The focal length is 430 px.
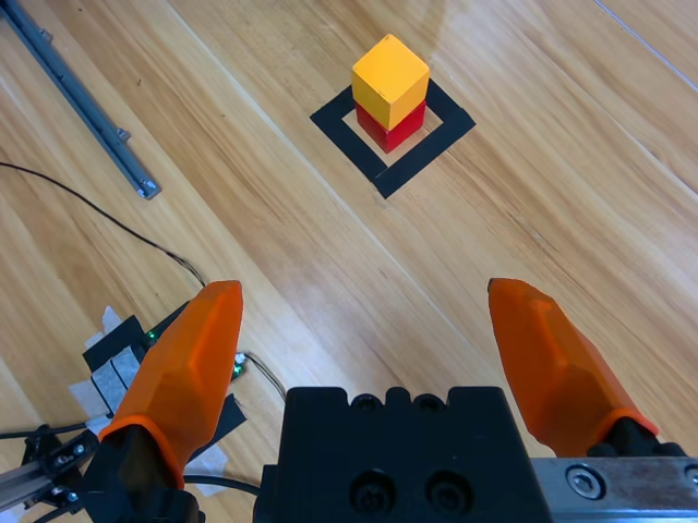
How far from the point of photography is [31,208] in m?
0.387

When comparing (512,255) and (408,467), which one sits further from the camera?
(512,255)

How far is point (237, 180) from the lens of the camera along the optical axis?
375 mm

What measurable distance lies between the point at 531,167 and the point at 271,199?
0.730 ft

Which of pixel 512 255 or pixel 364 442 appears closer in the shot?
pixel 364 442

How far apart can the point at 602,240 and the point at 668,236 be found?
0.051m

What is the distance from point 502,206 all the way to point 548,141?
0.070m

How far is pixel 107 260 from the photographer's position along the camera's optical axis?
374 mm

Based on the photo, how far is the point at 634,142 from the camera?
1.154 feet

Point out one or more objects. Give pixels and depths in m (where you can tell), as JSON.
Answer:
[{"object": "thin wire", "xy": [121, 224]}, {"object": "metal rail", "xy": [83, 100], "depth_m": 0.384}]

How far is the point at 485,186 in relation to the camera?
1.171 ft

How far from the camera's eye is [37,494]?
0.318m

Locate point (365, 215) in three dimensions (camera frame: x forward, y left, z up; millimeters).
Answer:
(362, -14, 47)

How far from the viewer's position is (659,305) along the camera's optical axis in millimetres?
332

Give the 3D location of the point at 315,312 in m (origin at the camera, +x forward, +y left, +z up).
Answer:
(0.353, 0.027, -0.034)

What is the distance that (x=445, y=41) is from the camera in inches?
14.90

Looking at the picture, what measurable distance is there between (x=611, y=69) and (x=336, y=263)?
288 mm
